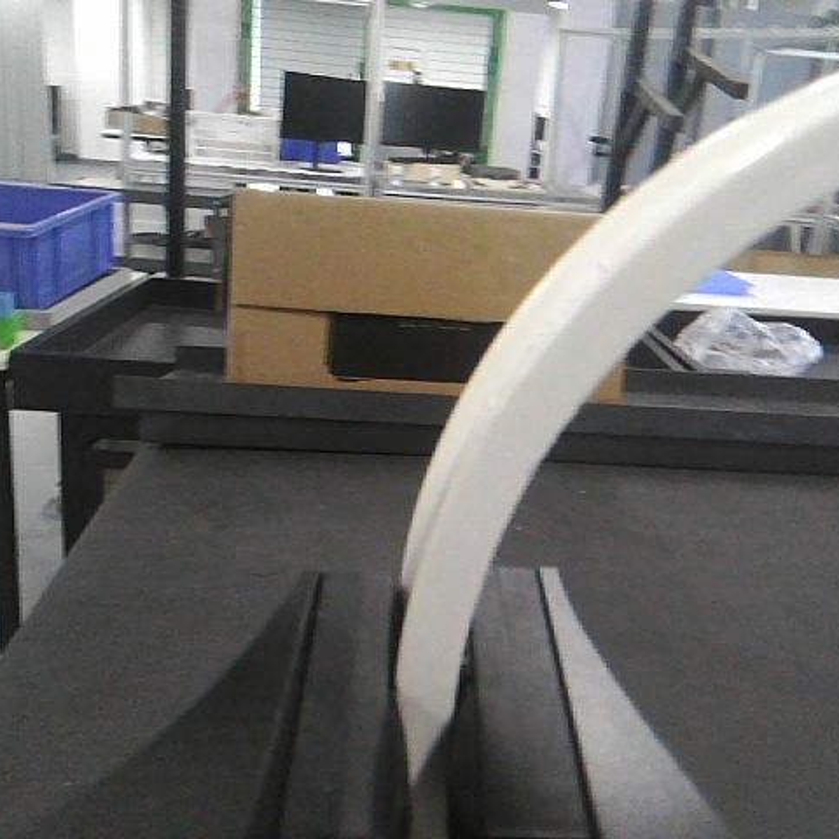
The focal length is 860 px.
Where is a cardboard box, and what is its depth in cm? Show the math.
Pixel: (355, 292)
Opposite edges: (404, 390), (415, 201)
Size in pixels = sqrt((415 - 404)^2 + (390 - 201)^2) = 189 px
Real size ≈ 21.1 cm
Distance from the camera = focal length * real size / size in pixels = 860 * 21.1 / 189 = 96.0 cm
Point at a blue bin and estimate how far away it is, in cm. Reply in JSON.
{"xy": [34, 240], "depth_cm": 145.7}
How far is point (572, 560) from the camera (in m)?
0.795
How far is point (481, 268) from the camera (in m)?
0.955
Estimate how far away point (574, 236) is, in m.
0.958
